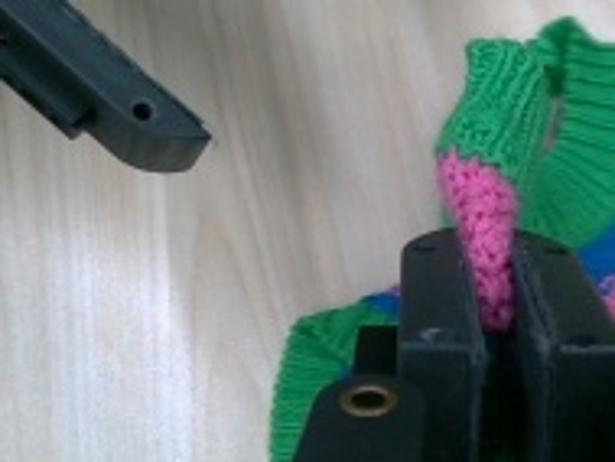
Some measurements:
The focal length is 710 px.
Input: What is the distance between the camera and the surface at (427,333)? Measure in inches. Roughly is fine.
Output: 3
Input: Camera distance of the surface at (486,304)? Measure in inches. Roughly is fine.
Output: 4
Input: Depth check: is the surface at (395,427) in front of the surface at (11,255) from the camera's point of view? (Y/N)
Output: Y
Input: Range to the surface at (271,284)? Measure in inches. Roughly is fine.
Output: 8
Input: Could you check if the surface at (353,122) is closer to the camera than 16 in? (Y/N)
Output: Y
